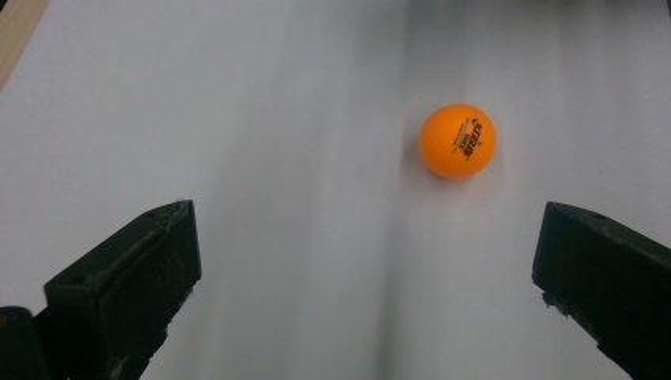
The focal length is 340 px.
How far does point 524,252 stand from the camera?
0.182 meters

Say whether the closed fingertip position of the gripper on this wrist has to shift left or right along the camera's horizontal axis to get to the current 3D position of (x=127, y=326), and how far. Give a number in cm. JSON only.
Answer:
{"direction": "left", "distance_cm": 4.5}

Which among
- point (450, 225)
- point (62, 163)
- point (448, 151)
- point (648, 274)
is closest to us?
point (648, 274)

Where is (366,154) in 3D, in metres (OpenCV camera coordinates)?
(0.019, -0.023, 0.218)

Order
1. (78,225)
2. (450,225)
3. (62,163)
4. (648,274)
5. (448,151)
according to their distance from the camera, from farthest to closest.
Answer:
(62,163), (78,225), (450,225), (448,151), (648,274)

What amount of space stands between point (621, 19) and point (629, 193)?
0.396ft

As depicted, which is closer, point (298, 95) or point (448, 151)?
point (448, 151)

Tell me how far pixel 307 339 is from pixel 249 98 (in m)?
0.167

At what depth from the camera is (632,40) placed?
213 mm

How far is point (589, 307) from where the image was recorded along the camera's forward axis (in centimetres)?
7.5

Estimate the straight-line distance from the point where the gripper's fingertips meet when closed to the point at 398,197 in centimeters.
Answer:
9.5

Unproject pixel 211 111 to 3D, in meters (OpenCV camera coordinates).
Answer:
(-0.091, -0.058, 0.251)

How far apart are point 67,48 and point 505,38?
36.1cm

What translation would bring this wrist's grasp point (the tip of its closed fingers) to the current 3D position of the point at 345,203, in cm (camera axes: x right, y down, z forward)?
(-0.3, 0.1, 9.5)

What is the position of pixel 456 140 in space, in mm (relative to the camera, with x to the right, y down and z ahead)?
(60, -25, 170)

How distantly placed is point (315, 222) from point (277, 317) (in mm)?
58

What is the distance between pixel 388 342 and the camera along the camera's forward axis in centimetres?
17.8

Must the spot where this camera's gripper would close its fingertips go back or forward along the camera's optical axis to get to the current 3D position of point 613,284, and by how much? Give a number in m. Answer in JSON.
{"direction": "back", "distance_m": 0.044}

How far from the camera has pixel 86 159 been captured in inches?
10.04

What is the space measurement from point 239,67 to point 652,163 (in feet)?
0.884

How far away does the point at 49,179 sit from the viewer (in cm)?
25.4

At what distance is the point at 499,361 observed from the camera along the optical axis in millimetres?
166

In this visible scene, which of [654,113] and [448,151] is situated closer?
[448,151]

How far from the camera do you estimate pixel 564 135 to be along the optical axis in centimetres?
20.0

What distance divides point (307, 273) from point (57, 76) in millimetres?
282

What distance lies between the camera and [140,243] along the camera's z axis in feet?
0.211
